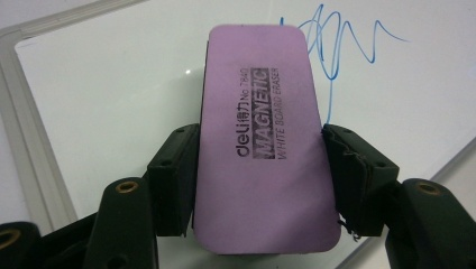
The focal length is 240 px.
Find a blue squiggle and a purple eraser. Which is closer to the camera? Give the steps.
Blue squiggle: at (316, 25), depth ≈ 20.3 cm
Purple eraser: at (266, 213), depth ≈ 8.4 cm
Compare the depths: 8.4 < 20.3
Closer: purple eraser
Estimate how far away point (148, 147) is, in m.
0.141
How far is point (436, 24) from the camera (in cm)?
21.3
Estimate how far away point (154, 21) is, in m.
0.195
